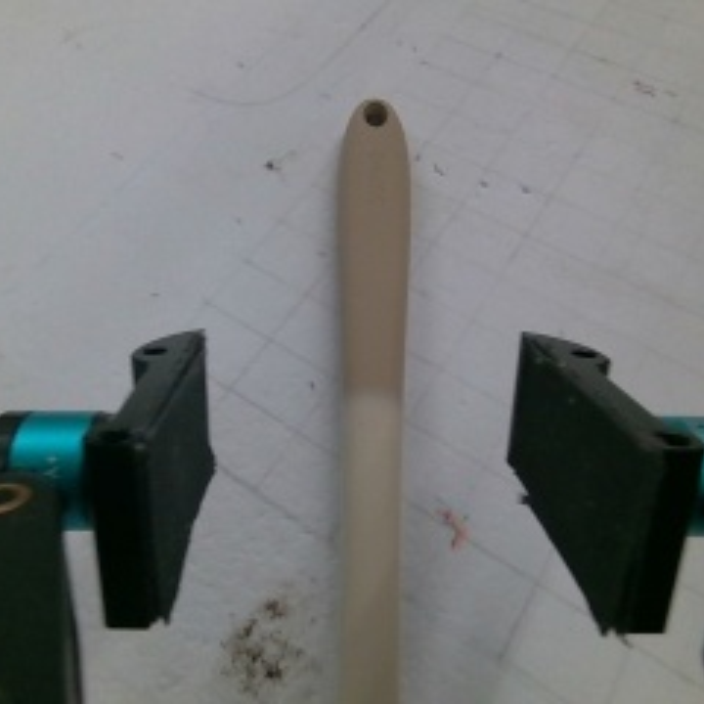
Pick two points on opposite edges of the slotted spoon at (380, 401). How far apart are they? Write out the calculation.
True span ≈ 1.7 cm
Opposite edges: (341, 401), (403, 401)
Span in pixels = 403 - 341 = 62 px
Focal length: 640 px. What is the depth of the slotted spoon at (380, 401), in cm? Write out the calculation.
Depth = focal length × true span / span in pixels = 640 × 1.7 / 62 = 17.5 cm
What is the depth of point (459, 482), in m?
0.168
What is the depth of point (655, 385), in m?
0.180
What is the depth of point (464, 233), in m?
0.210
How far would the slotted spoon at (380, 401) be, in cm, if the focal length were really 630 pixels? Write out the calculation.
Depth = focal length × true span / span in pixels = 630 × 1.7 / 62 = 17.3 cm
